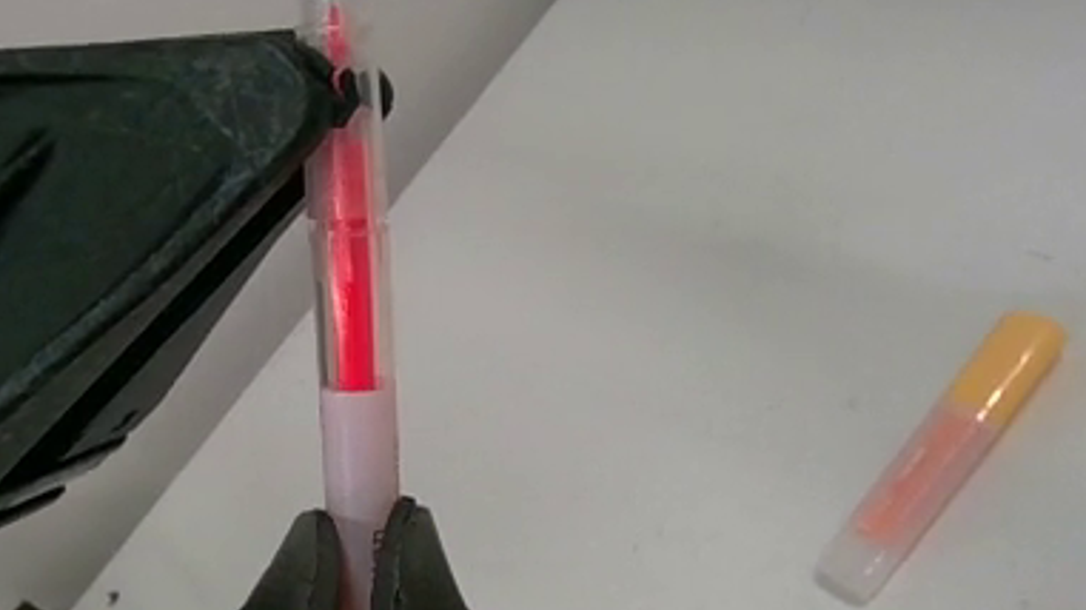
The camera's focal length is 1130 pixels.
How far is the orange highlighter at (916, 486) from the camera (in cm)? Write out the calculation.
Real size ~ 12.1 cm
Endpoints: (835, 595), (1044, 318)
Apparent size = sqrt((1044 - 835)**2 + (595 - 318)**2) = 347 px
Distance = focal length * real size / apparent size = 1130 * 12.1 / 347 = 39.4 cm
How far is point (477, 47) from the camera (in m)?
0.772
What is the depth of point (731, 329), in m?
0.496
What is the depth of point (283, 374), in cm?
70.1
